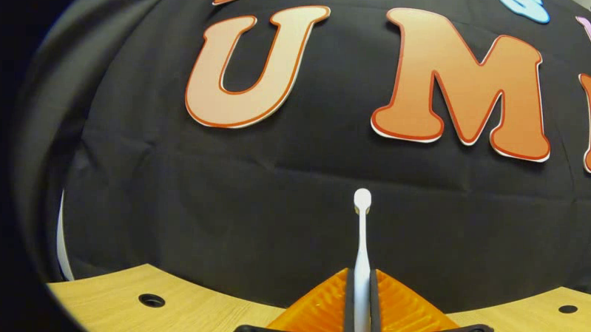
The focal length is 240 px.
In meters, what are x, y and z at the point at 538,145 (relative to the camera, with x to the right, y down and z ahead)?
(0.470, -0.050, 0.279)

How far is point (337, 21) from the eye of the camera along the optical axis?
15.81 inches

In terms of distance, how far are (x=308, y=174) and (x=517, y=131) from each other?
414 mm

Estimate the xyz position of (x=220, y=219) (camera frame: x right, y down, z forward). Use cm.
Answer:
(-15.0, 11.6, 43.6)

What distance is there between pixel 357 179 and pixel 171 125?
41.9 centimetres

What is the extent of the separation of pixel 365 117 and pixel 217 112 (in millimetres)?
282

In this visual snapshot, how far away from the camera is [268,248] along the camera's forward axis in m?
0.411

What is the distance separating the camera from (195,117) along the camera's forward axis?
18.04 inches

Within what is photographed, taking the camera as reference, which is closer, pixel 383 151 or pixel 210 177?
pixel 383 151

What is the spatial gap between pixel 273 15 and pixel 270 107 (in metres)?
0.273

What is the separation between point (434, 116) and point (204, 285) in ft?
2.035

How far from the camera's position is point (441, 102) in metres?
0.343

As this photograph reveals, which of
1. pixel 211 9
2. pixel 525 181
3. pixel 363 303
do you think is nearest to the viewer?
pixel 363 303

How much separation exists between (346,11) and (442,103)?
1.005ft

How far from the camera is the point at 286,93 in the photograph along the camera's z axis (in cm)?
40.8

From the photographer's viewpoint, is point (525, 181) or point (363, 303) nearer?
point (363, 303)

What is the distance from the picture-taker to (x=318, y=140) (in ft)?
1.293

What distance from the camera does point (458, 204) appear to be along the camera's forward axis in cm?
33.3

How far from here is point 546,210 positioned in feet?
0.879

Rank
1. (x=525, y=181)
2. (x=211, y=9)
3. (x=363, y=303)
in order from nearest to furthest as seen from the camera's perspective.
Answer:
1. (x=363, y=303)
2. (x=525, y=181)
3. (x=211, y=9)

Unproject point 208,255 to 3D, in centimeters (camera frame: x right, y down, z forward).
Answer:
(-19.3, 20.6, 44.4)

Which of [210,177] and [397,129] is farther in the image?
[210,177]

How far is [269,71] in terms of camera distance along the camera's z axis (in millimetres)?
420
